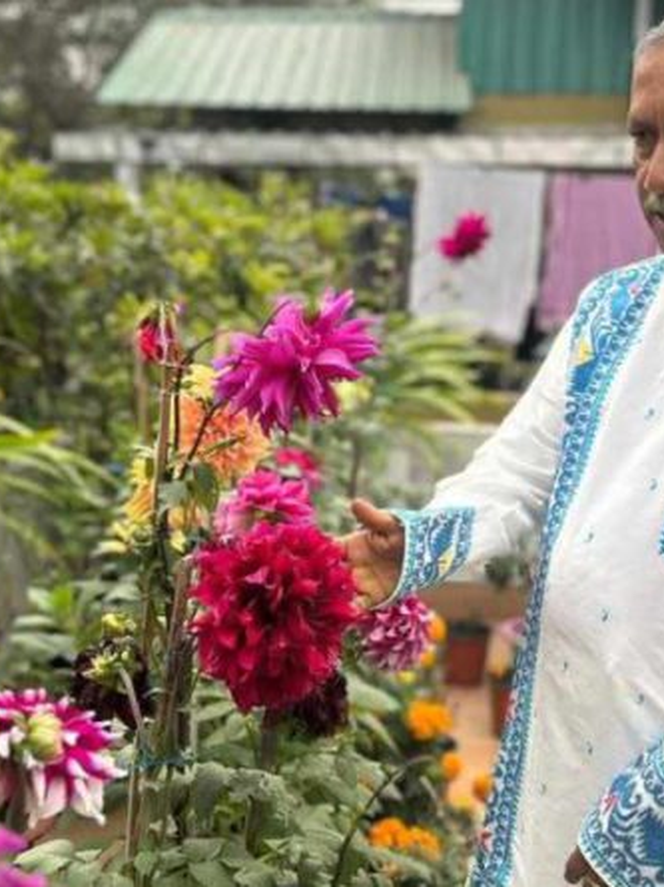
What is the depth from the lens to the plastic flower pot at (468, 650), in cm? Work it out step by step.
Edges: (468, 621), (462, 688)
Physical size parallel to the image plane ≈ 23.1 cm
Apparent size = √((468 − 462)² + (688 − 621)²) = 67 px
Focal length ≈ 1460 px
Distance from the camera = focal length × physical size / apparent size = 1460 × 23.1 / 67 = 503.4 cm
